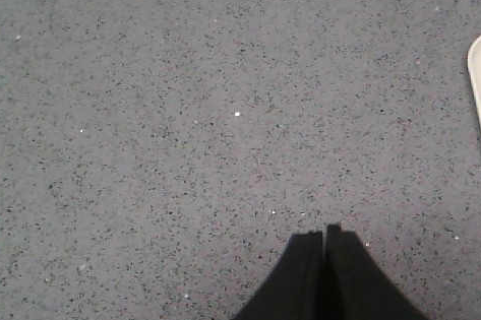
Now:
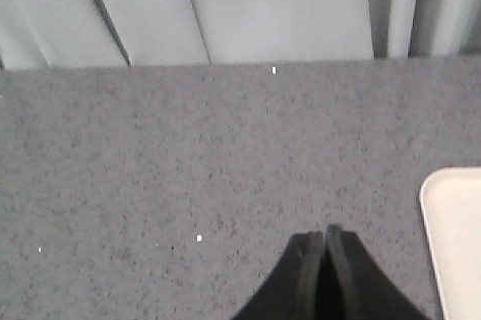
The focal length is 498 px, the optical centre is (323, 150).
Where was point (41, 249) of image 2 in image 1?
[83, 131]
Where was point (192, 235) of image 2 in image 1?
[230, 111]
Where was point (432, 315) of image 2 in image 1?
[480, 179]
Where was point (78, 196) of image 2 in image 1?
[112, 77]
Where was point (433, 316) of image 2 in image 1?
out of view
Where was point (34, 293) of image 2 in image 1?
[82, 172]
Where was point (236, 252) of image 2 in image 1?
[276, 126]
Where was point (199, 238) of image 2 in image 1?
[237, 114]
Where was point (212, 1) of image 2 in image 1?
out of view
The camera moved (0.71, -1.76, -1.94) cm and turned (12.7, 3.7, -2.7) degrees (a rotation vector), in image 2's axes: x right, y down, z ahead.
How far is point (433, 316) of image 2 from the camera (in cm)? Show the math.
Same point in image 1: out of view, so can't triangulate
Depth ≈ 39.0 cm
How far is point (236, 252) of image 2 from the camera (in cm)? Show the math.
Same point in image 1: (276, 126)
Lens distortion: small
Without the rotation = (276, 126) rotated by (-12.7, -3.7, 2.7) degrees = (241, 235)
Parallax in y = 235 - 252 = -17 px
Pixels from centre = 235 - 150 = 85 px
Depth = (focal length × move down - pixels from centre × move ahead) / parallax = (498 × (-1.76) - 85 × (-1.94)) / (-17) = (-876.48 - (-164.9)) / (-17) = -711.58 / (-17) = 41.9 cm
